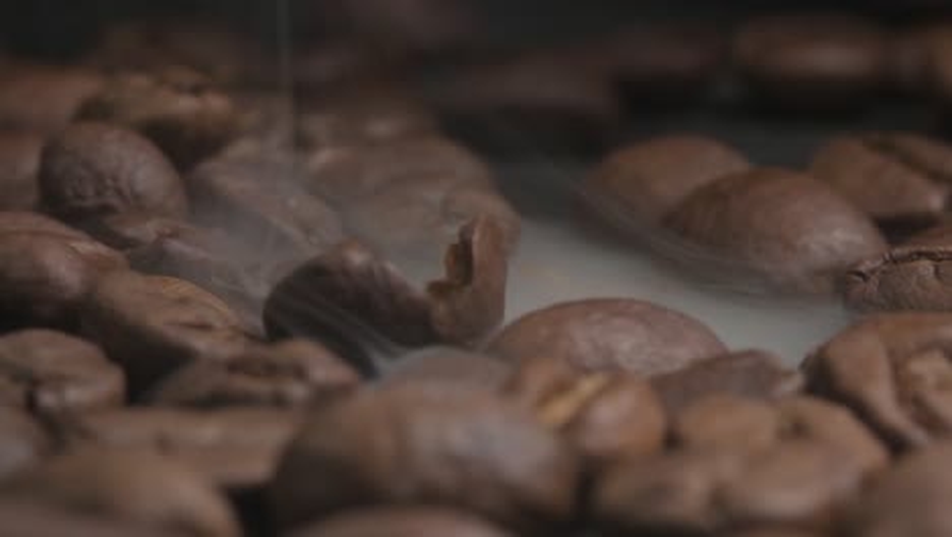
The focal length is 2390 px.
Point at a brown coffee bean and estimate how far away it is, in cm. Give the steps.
Pixel: (611, 336)
Edges: (499, 334), (723, 344)
Size in pixels = sqrt((723 - 499)**2 + (344 - 334)**2) = 224 px
True size ~ 1.1 cm
Depth = focal length * true size / size in pixels = 2390 * 1.1 / 224 = 11.7 cm
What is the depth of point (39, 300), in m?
0.122
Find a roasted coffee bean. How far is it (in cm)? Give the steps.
Pixel: (391, 302)
Edges: (265, 316), (505, 283)
Size in pixels = sqrt((505 - 265)**2 + (316 - 283)**2) = 242 px
True size ~ 1.2 cm
Depth = focal length * true size / size in pixels = 2390 * 1.2 / 242 = 11.9 cm
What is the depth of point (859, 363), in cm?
11.0
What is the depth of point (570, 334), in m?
0.116
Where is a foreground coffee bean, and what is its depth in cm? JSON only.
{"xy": [194, 440], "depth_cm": 10.2}
